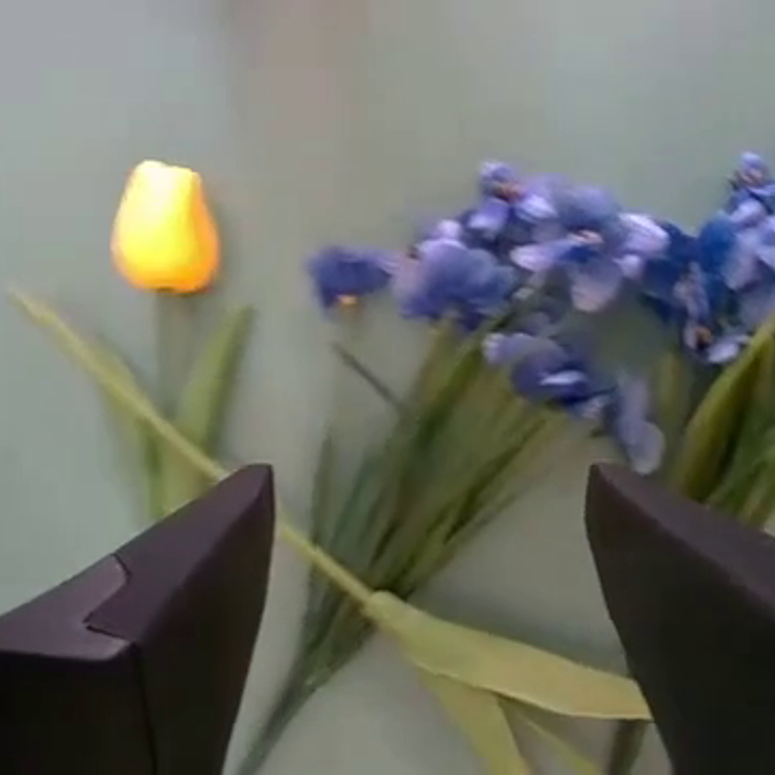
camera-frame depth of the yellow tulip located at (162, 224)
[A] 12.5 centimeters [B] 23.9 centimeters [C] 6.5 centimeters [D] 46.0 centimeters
[B] 23.9 centimeters

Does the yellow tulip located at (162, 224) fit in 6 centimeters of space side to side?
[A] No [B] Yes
[B] Yes

